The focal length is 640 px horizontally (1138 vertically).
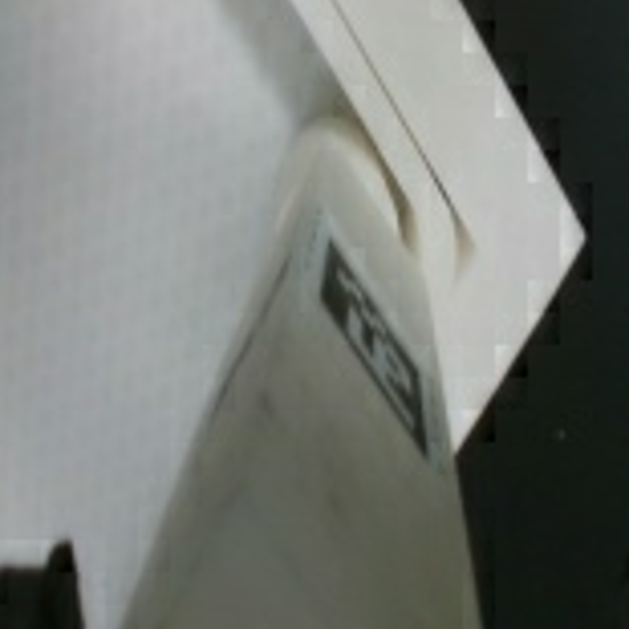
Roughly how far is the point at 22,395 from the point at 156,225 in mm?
52

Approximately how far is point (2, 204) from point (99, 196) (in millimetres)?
27

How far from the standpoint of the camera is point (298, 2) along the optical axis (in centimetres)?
14.9

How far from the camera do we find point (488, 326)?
0.168 meters

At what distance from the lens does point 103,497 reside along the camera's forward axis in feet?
0.661

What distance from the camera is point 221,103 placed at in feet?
0.586

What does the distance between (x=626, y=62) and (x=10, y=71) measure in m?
0.173

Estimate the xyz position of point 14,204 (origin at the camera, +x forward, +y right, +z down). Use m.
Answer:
(0.182, -0.086, -0.018)

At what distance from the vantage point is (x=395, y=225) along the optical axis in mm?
162

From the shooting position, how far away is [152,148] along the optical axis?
0.592 feet

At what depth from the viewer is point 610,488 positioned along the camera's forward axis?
213 millimetres

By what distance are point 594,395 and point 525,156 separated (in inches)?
2.70

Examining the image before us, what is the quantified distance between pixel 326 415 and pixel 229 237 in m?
0.119

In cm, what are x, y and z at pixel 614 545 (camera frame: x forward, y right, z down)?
(21.7, 10.0, 4.3)

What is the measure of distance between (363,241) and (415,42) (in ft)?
0.141

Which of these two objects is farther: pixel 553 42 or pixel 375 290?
pixel 553 42

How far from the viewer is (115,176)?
181mm

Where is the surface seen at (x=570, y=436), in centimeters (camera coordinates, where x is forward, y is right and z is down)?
(20.8, 8.2, 2.2)

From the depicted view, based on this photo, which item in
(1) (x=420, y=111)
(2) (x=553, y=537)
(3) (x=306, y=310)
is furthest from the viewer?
(2) (x=553, y=537)

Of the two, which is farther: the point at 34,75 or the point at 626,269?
the point at 626,269

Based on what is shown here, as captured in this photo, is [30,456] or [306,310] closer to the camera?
[306,310]

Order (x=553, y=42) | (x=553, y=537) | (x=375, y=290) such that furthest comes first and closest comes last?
(x=553, y=537)
(x=553, y=42)
(x=375, y=290)

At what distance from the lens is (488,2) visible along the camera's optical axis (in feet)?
0.588
